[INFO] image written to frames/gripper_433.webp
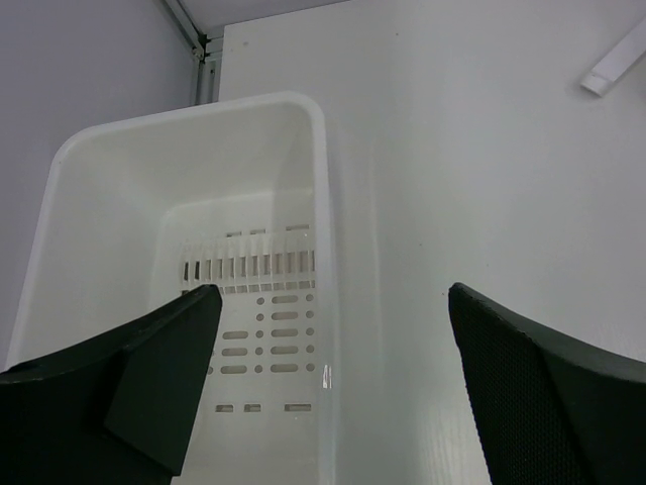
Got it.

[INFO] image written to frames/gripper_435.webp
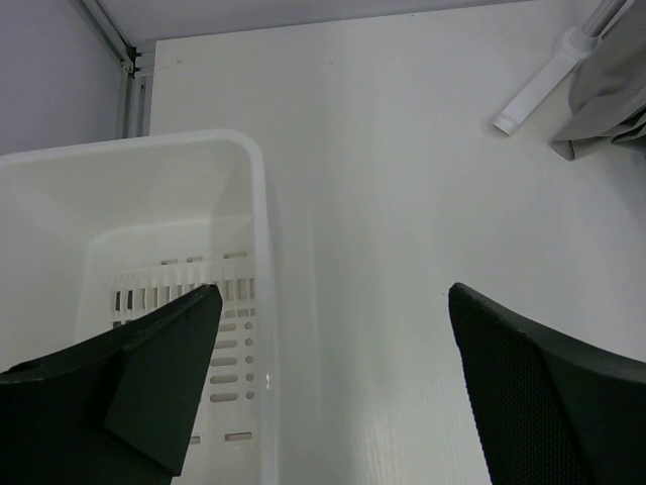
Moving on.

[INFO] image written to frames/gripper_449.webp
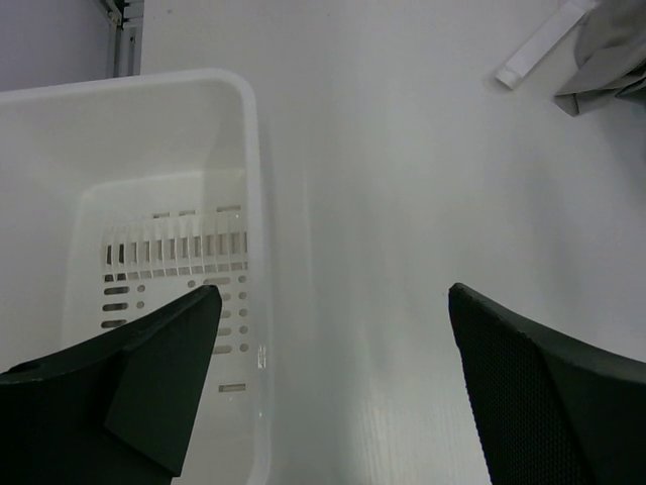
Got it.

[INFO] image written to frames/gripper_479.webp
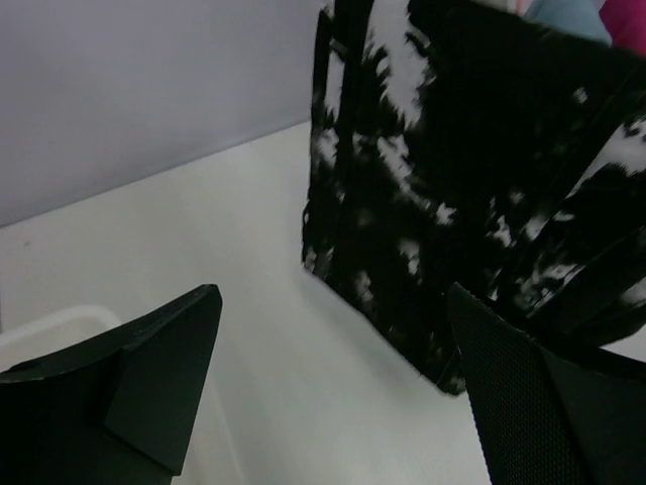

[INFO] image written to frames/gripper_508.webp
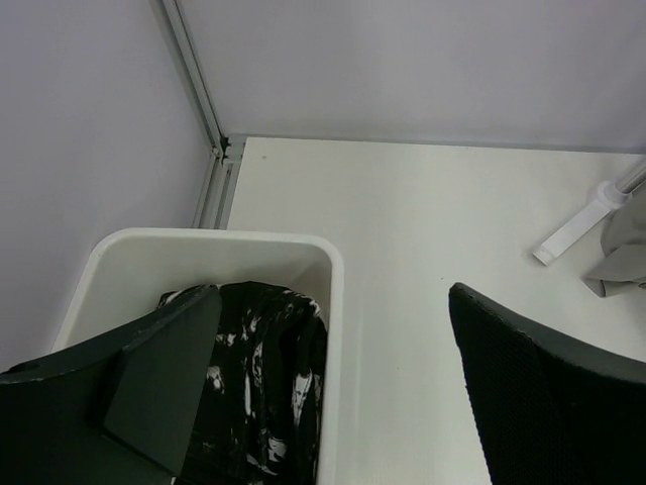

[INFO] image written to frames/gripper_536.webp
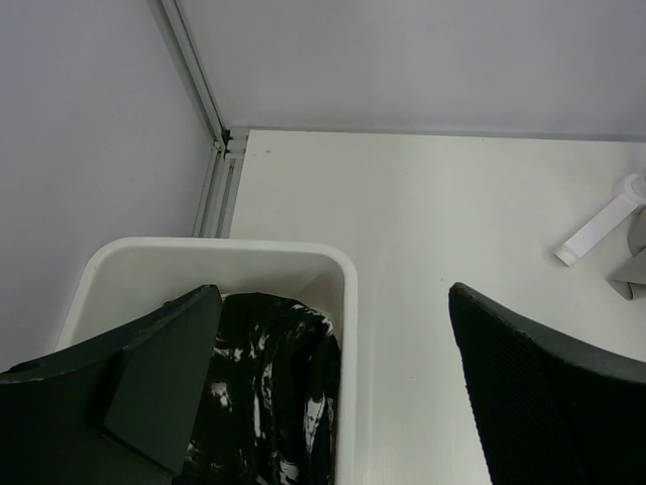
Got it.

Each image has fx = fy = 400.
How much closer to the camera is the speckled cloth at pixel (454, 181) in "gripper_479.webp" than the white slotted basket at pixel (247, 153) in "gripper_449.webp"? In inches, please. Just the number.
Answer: 2.4
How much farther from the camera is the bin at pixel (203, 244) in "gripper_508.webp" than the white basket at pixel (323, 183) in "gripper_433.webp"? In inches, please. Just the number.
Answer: 5.1
